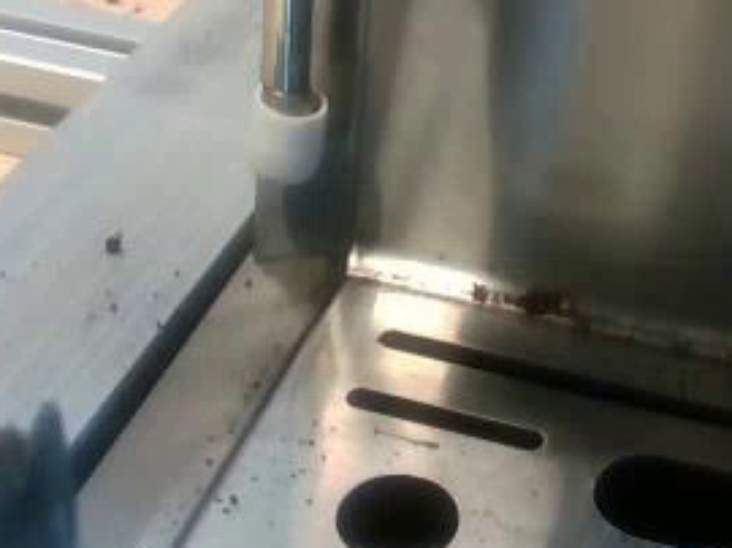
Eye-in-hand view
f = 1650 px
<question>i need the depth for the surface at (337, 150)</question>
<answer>approximately 11.6 inches</answer>
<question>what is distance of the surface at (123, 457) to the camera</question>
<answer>approximately 11.0 inches</answer>
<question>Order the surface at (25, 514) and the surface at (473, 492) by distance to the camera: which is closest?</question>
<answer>the surface at (25, 514)</answer>
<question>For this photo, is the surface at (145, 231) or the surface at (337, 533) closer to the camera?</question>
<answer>the surface at (337, 533)</answer>
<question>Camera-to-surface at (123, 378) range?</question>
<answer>approximately 11.7 inches</answer>
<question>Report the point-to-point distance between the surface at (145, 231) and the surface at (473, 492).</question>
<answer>approximately 3.8 inches</answer>
